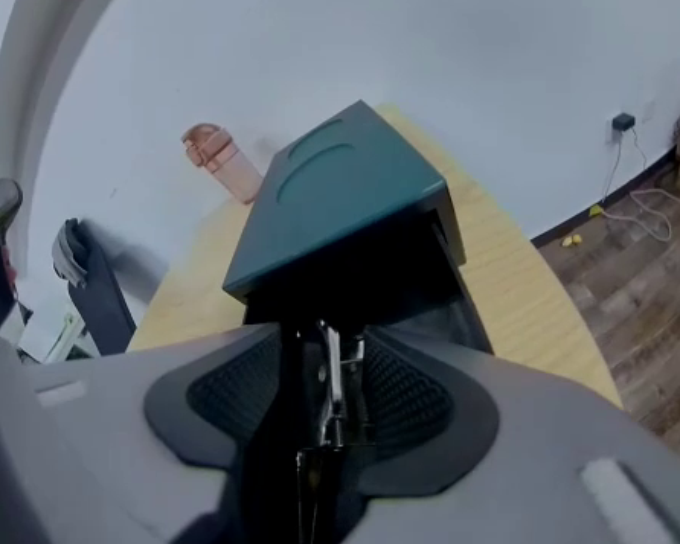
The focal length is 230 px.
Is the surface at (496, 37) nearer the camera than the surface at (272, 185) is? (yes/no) no
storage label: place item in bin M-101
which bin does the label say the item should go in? the item should go in bin M-101.
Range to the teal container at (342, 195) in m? approximately 0.135 m
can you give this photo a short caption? gripper facing a dark teal box
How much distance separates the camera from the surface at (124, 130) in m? approximately 0.390 m
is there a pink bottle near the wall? yes, there is
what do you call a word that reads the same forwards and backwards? a palindrome
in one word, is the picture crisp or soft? soft
